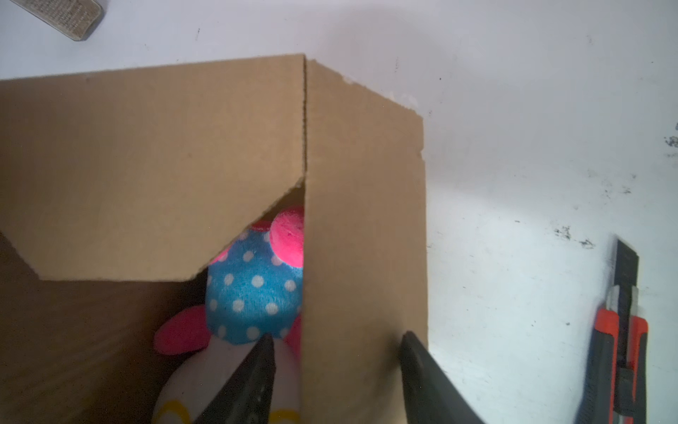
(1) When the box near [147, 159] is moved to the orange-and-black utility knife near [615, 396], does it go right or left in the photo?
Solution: right
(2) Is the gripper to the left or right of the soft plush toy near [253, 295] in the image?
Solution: right
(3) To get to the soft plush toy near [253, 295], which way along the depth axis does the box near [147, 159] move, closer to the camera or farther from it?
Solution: farther
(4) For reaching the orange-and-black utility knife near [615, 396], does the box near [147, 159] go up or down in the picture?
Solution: down
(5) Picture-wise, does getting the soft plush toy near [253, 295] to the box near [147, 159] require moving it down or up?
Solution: up
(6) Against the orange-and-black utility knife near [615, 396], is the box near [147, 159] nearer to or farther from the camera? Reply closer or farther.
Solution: closer
